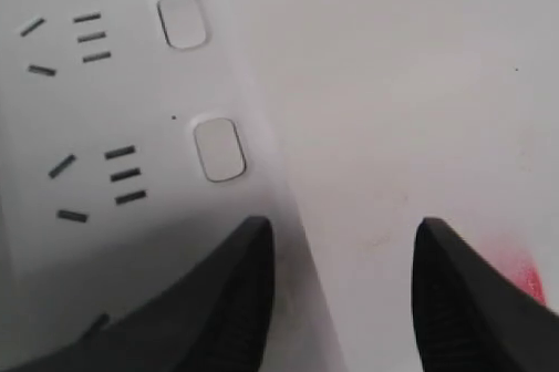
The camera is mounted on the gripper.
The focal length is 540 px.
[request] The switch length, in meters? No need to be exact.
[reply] In real life, the switch is about 0.02 meters long.
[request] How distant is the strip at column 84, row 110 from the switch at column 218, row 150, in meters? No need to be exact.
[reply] The real-world distance between the switch and the strip is approximately 0.04 meters.
